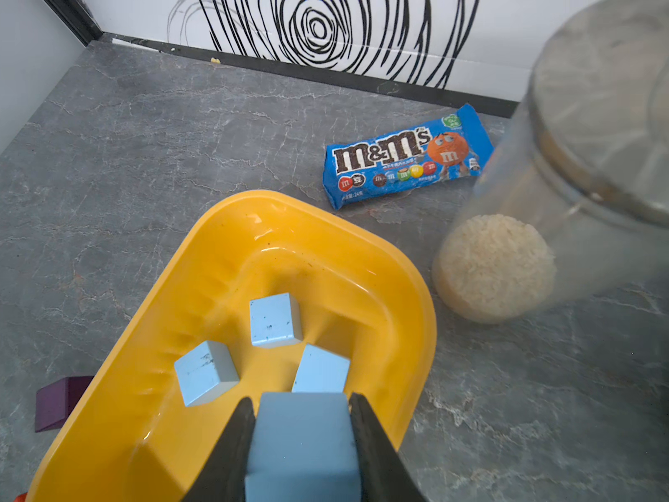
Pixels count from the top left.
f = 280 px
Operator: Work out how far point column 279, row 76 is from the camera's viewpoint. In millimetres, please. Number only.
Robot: 312
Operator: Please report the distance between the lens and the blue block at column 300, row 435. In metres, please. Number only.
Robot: 0.081
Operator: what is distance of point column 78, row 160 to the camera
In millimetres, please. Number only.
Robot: 313
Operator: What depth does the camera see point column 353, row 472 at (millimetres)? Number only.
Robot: 71
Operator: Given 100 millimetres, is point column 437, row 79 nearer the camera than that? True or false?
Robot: False
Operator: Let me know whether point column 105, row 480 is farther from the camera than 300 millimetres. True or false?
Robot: False
